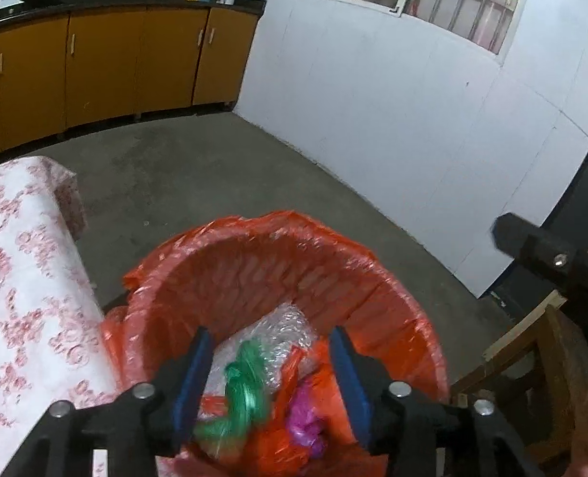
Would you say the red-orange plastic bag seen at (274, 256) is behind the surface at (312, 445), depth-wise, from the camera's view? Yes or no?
yes
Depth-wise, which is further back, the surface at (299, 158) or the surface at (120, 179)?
the surface at (299, 158)
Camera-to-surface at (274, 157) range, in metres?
1.59 metres
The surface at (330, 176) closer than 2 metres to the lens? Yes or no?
yes
